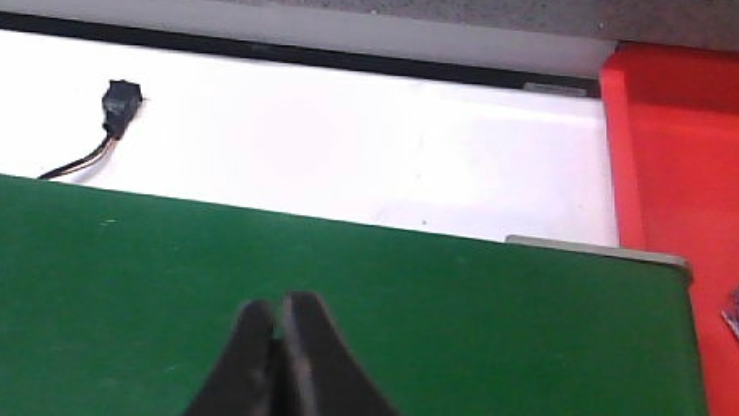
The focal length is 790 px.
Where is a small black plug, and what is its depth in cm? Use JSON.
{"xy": [122, 101], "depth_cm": 50.6}
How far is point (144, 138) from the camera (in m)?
0.499
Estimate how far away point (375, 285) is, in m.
0.344
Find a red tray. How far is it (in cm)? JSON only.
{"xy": [700, 120], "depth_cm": 49.5}
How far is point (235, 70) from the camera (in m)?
0.538
